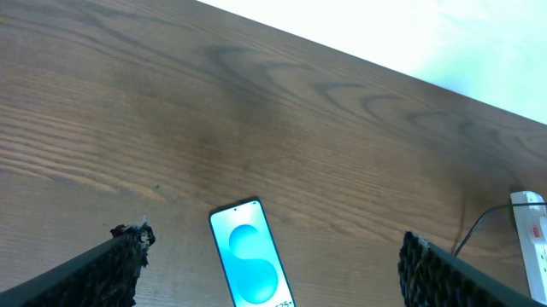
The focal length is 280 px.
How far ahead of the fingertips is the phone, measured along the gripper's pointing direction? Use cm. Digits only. 21.9
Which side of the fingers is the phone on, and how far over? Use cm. 4.5 to the left
